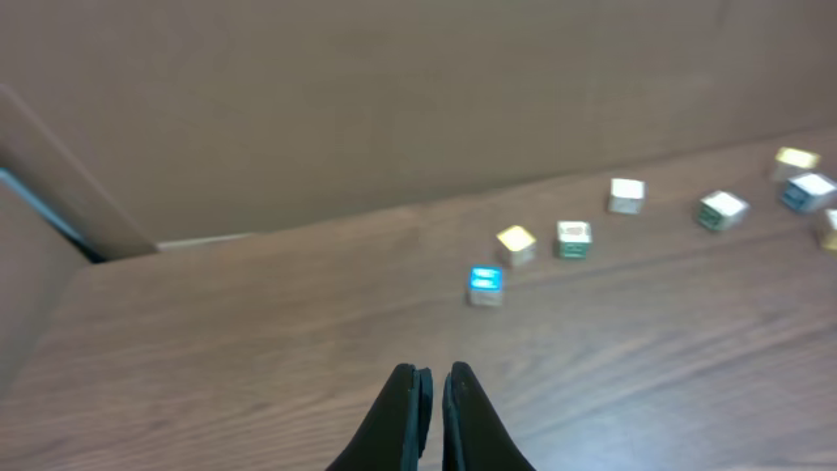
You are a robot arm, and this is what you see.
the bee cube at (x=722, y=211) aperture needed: 48mm
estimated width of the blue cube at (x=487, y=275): 34mm
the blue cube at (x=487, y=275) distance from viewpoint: 458mm
